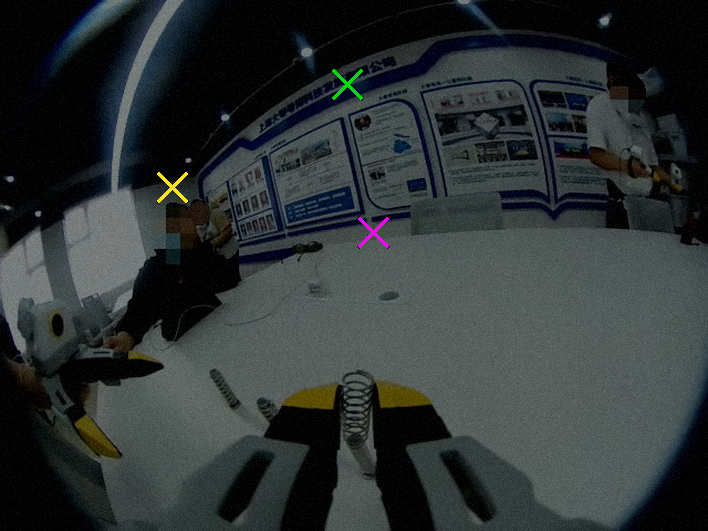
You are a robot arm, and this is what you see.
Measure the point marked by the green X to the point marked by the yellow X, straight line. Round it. Approx. 4.0 metres.
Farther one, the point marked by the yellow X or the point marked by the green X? The point marked by the yellow X.
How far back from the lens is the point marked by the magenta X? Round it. Approx. 2.4 metres.
